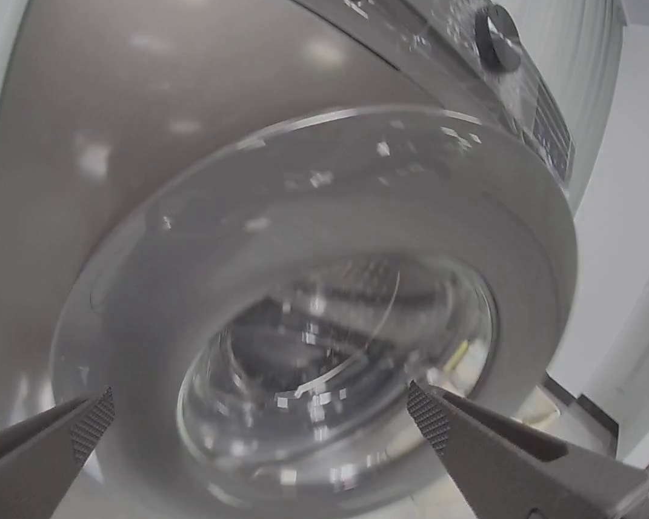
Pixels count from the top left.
Question: Depth reading at the spot at <147, 132>? Use cm. Round it. Write numbers in words.
Answer: fourteen centimetres

Question: Which is closer to the camera if you compare the spot at <128, 267> and the spot at <347, 76>?
Answer: the spot at <128, 267>

Question: Depth estimate for the spot at <114, 80>, please. Use cm. Round it. Write numbers in words.
Answer: twelve centimetres

Question: Can you tell how far the spot at <440, 126> is from the camera? Use cm. Round it. Write numbers in words.
Answer: seventeen centimetres

